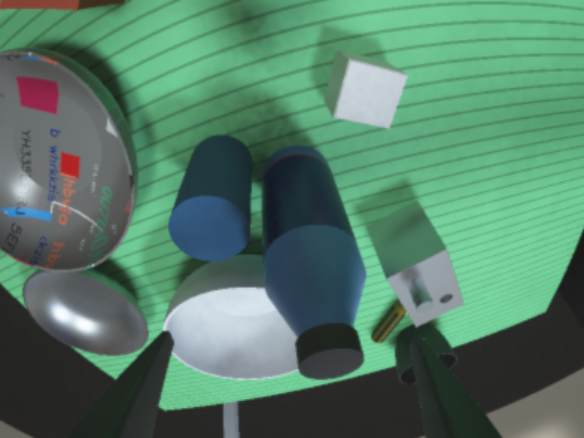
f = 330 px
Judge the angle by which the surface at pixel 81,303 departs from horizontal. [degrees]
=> 2
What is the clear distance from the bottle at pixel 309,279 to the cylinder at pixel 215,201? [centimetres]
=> 0.8
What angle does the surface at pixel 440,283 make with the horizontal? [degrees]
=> 0
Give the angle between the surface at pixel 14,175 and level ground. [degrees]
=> 25
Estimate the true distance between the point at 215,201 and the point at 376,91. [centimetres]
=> 11.3
